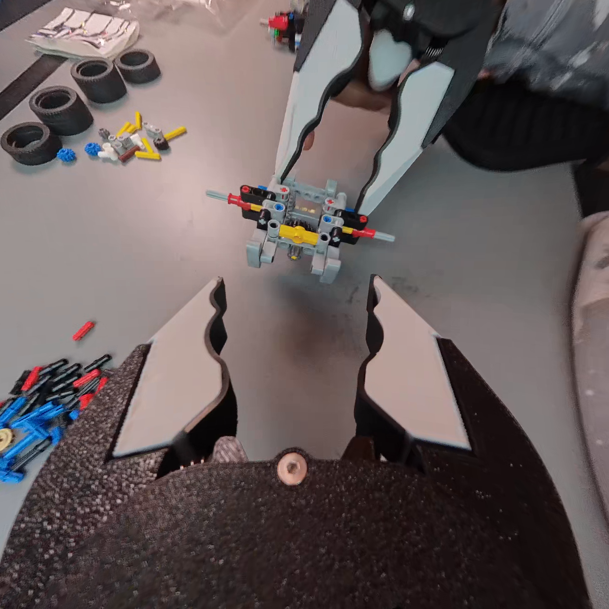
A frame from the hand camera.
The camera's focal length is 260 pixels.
1. Find the depth of the grey tabletop at (x=165, y=247).
0.215 metres
2. Distance, the grey tabletop at (x=165, y=247) to the point at (x=514, y=64)?
0.354 metres
3. How much distance separates the camera from the point at (x=539, y=144)?
0.247 metres
4. Would you say the point at (x=248, y=442) sits under 0.097 metres away from the camera?
nope
5. How much depth separates the point at (x=91, y=417) from the point at (x=197, y=307)?
0.041 metres
